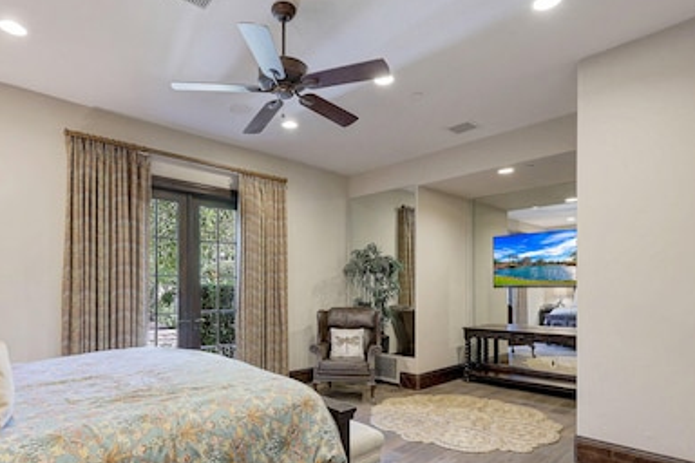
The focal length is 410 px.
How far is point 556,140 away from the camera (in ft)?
13.8

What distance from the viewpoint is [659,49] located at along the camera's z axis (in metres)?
2.92

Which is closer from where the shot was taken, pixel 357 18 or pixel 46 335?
pixel 357 18

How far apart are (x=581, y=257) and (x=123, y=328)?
147 inches

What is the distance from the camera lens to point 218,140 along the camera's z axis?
459cm

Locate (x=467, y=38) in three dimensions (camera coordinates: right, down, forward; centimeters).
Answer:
(75, -120, 295)

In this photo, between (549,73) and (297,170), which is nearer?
(549,73)

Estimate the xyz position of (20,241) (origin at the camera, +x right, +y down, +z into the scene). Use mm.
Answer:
(-2665, 97, 3191)

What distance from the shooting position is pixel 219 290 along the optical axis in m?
4.57

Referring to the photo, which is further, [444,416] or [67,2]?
[444,416]

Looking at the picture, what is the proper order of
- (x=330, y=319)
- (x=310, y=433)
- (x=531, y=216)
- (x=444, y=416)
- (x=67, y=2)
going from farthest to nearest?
1. (x=531, y=216)
2. (x=330, y=319)
3. (x=444, y=416)
4. (x=67, y=2)
5. (x=310, y=433)

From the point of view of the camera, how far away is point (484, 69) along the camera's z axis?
3328mm

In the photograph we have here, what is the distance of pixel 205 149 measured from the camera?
14.7ft

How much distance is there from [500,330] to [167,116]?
4501 mm

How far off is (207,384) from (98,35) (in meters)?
2.37

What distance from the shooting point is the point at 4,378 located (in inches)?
49.9

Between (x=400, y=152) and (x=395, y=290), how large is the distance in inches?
67.4

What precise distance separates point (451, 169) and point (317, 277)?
2095mm

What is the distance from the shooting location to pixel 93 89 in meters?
3.39

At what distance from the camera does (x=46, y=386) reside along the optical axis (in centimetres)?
171

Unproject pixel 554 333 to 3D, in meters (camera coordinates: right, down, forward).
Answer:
(2.39, 1.24, 4.91)

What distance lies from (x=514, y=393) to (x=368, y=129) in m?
3.38

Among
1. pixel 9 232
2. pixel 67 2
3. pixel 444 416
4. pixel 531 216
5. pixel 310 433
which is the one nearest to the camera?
pixel 310 433
